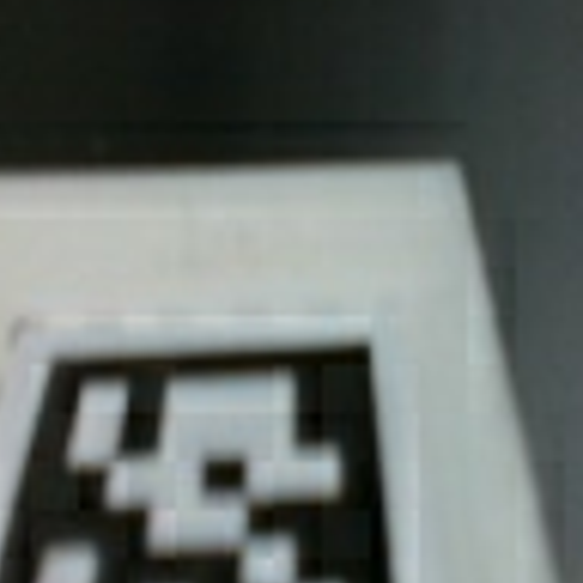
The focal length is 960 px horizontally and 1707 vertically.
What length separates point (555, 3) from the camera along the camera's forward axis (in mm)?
116

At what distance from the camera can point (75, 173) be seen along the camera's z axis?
0.125 m

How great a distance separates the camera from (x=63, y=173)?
0.125 metres

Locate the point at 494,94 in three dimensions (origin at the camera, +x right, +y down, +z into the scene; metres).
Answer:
(0.025, -0.014, 0.120)

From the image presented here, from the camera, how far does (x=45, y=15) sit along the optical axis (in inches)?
4.73

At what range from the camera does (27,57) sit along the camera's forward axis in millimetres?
122

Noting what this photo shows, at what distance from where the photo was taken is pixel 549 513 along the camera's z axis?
0.134m

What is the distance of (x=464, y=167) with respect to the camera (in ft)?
0.401

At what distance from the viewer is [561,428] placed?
13.1 cm

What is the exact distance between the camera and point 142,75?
0.398 ft

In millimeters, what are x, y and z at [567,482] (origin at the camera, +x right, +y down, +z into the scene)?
(39, 15, 133)

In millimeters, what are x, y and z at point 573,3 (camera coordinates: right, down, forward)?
(34, -20, 116)
